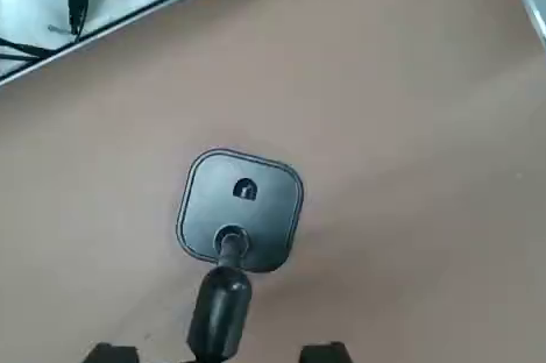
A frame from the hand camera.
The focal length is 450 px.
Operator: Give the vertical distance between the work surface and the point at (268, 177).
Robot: ~0.020 m.
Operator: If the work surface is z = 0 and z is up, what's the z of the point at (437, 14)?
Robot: ~0.000 m.
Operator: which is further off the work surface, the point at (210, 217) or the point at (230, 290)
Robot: The point at (230, 290).
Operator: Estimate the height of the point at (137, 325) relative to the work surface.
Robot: ~0.000 m.
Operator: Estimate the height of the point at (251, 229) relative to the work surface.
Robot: ~0.018 m.
